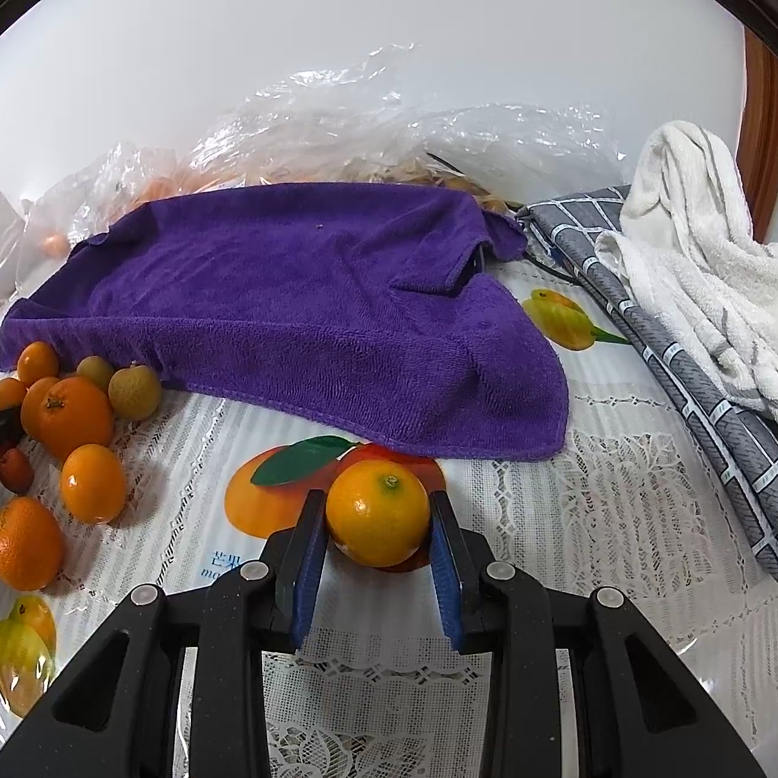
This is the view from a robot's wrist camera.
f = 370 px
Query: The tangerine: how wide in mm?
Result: 30 millimeters.
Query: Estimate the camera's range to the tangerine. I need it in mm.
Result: 98 millimeters.
